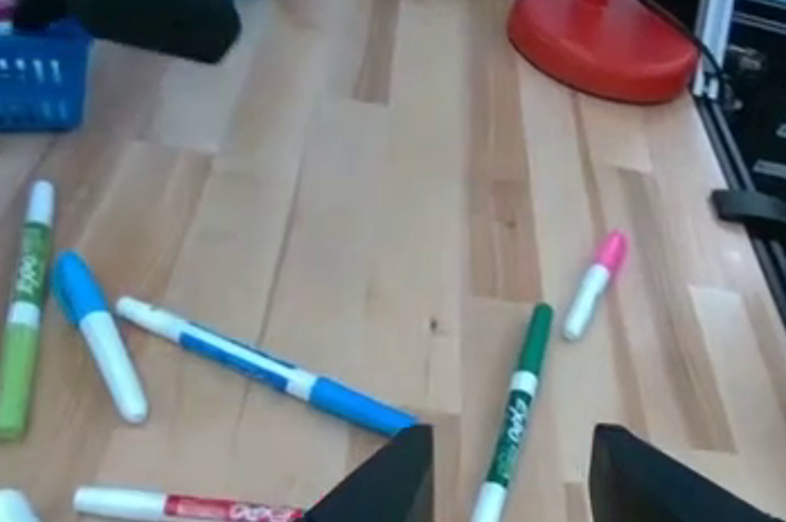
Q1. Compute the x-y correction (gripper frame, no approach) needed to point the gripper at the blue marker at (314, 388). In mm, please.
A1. The in-plane displacement from the gripper axis to the blue marker at (314, 388) amounts to 65 mm to the left and 64 mm down.

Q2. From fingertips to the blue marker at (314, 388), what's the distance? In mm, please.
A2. The gap is 194 mm.

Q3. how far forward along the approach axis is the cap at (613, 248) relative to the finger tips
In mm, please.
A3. I'd say 292 mm.

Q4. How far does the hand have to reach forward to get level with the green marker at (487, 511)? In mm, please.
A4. Estimated 140 mm.

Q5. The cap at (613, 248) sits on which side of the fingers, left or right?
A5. right

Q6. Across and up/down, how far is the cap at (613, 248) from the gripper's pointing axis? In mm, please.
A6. The alignment correction needed for the cap at (613, 248) in the gripper's frame is 77 mm to the right and 35 mm down.

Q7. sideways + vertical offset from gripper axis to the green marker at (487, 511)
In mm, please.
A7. Move the gripper 3 mm to the right and 102 mm down.

